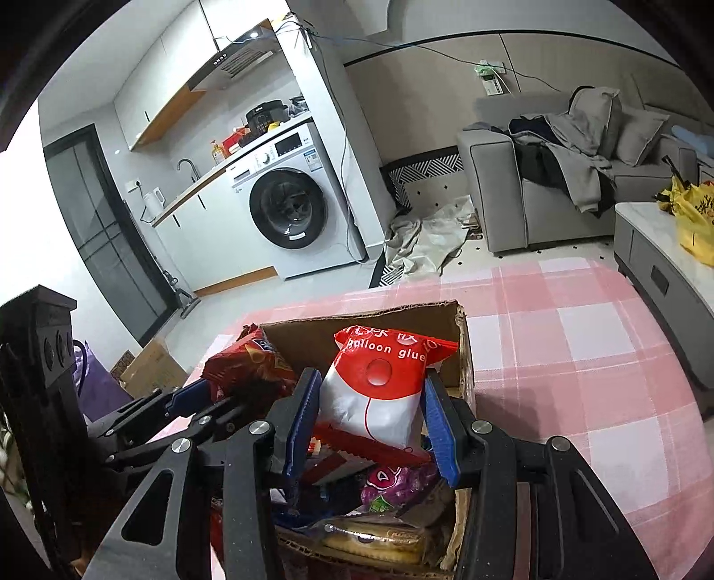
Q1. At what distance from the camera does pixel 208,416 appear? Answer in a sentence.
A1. That's 0.13 m.

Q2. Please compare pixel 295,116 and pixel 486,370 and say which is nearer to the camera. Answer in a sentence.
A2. Pixel 486,370 is nearer.

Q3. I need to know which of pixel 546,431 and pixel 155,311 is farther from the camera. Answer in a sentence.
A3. It's pixel 155,311.

